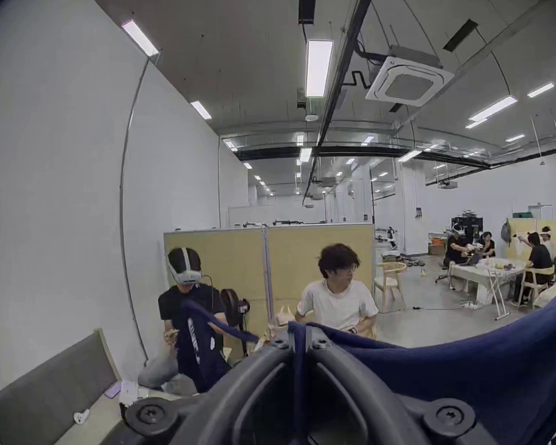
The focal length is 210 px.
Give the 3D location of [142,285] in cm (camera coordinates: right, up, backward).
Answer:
(-118.3, -51.7, -155.4)

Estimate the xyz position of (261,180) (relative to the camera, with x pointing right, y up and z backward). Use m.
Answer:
(-0.554, 1.364, -6.876)

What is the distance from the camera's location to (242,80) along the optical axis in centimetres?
484.8

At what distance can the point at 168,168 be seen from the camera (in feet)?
6.86

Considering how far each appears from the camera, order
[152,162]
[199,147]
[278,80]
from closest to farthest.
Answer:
[152,162], [199,147], [278,80]

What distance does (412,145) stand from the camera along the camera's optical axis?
6.16 metres

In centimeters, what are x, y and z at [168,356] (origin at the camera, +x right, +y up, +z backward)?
(-78.2, -89.0, -114.3)

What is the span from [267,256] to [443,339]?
2295mm

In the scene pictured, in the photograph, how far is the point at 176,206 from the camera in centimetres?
225.7

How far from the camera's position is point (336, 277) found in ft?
4.10

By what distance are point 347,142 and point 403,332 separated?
19.023 ft

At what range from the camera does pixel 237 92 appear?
5362 millimetres

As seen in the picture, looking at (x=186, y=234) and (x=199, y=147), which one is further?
(x=199, y=147)

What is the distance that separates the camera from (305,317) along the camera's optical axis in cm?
143.2

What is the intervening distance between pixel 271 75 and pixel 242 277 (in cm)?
517.3

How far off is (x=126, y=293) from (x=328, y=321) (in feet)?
5.08

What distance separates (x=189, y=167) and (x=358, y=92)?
550.5 centimetres

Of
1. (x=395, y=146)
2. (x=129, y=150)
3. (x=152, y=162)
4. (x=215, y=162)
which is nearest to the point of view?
(x=129, y=150)

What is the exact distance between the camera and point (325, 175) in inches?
272.68

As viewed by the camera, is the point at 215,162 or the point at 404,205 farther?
the point at 404,205

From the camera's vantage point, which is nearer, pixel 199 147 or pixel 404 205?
pixel 199 147

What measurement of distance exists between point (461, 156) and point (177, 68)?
9.83m

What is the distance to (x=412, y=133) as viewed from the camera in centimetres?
580.8
